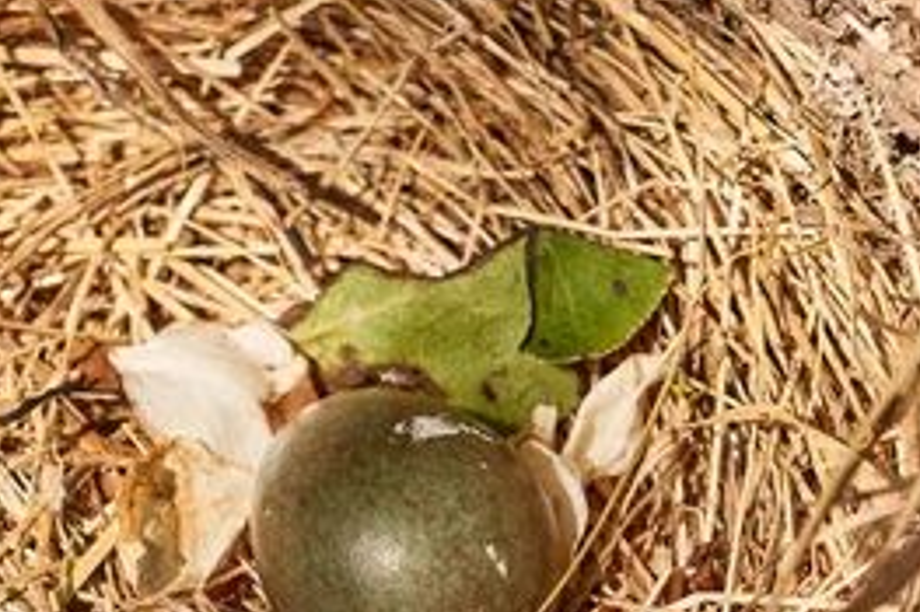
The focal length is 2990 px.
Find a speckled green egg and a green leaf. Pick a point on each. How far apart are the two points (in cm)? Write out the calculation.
Speckled green egg: at (404, 543), depth: about 19.1 cm
Green leaf: at (442, 333), depth: about 20.9 cm
Difference across the image: about 1.3 cm
Depth difference = 20.9 - 19.1 = 1.8 cm
Straight-line distance = sqrt(difference across the image^2 + depth difference^2) = sqrt(1.3^2 + 1.8^2) = 2.2 cm
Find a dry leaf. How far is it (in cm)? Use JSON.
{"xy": [201, 442], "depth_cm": 21.0}
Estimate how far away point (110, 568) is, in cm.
21.0
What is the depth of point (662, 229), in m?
0.206
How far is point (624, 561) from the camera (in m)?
0.203
